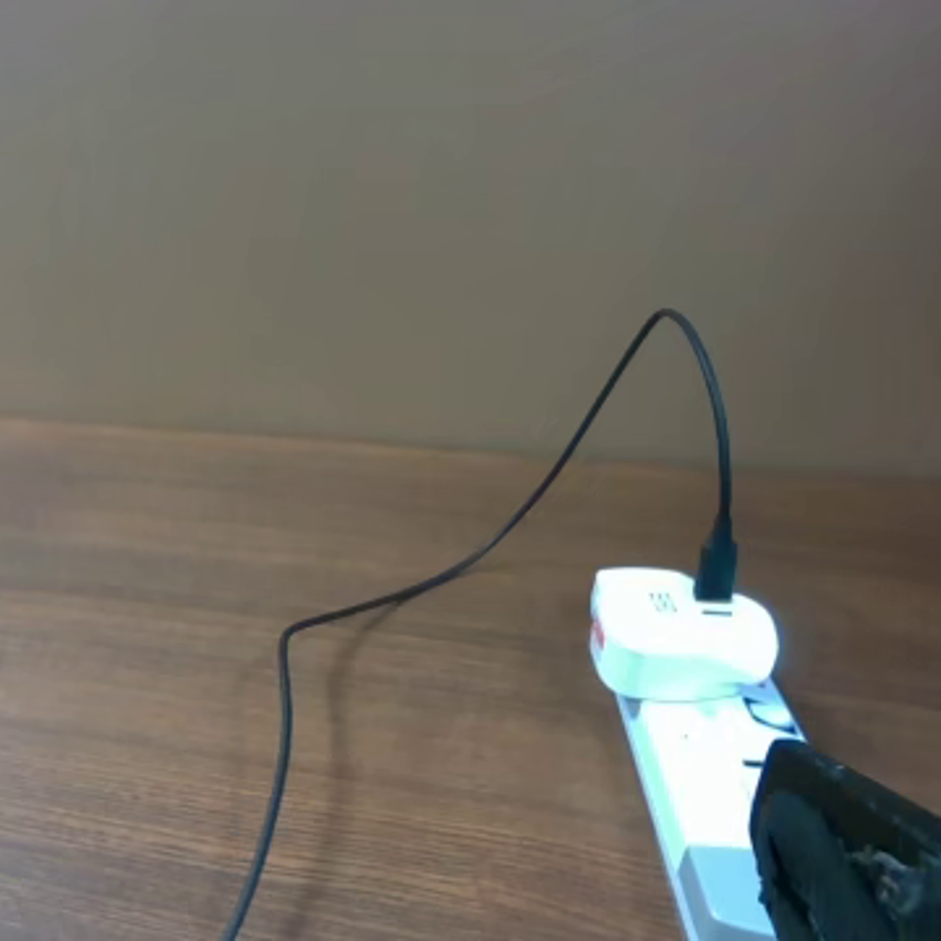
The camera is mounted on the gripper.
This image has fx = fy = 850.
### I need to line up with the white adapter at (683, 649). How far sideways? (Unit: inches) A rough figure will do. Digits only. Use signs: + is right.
5

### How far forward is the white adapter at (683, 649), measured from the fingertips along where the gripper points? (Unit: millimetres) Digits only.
200

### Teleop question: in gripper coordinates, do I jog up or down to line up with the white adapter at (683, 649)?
down

